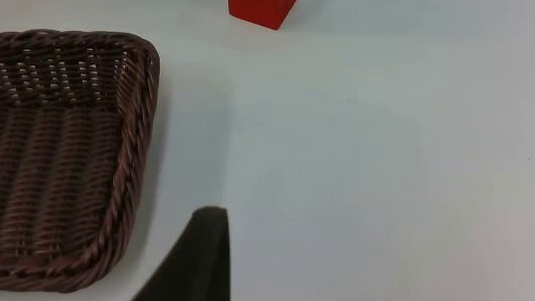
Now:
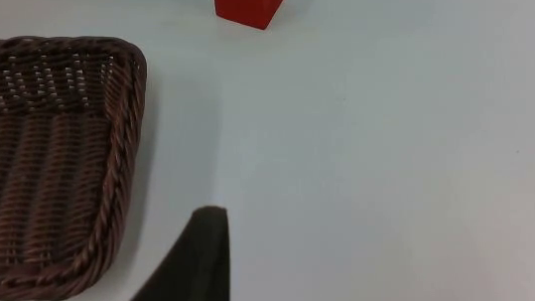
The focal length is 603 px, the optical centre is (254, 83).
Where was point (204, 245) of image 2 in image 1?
on the gripper
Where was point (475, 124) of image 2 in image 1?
[486, 130]
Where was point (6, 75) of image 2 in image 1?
[20, 67]
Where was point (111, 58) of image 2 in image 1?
[125, 53]
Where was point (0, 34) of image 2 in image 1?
[16, 27]
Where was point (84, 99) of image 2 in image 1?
[97, 94]
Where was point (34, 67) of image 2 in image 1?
[48, 60]
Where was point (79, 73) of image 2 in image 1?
[93, 67]
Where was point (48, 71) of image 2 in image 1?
[61, 64]
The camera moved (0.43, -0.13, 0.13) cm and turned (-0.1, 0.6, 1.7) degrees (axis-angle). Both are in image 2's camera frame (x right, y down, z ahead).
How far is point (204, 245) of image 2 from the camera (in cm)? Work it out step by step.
In image 1: it moves with the camera, so can't triangulate
Depth ≈ 9.5 cm
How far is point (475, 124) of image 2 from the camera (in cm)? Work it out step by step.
In image 1: (486, 130)
Lens distortion: small
Corrected for the turn = (486, 130) rotated by (0.1, -0.6, -1.7) degrees = (480, 122)
Shift in x = 480 − 475 = 5 px, too small to triangulate
Depth ≈ 46.3 cm
